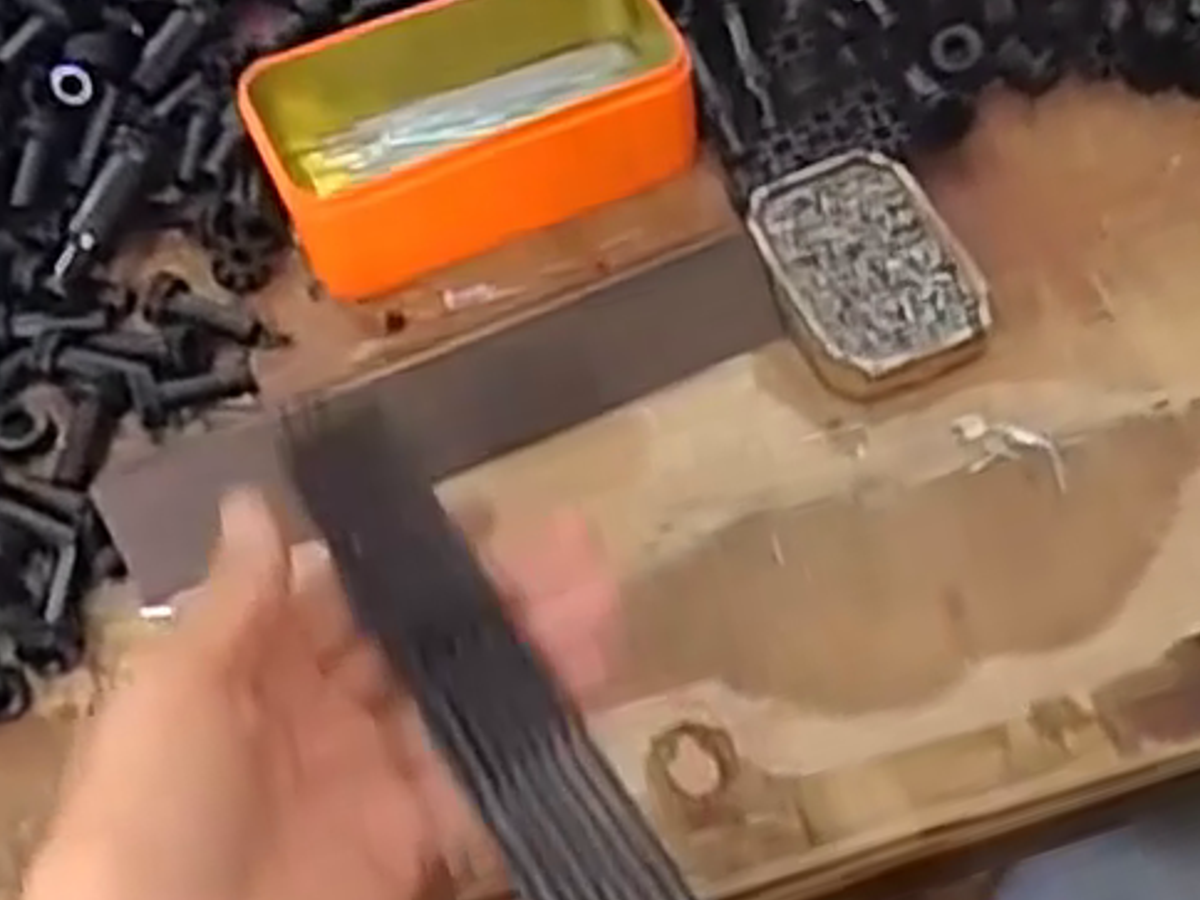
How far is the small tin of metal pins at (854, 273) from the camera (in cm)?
52.1
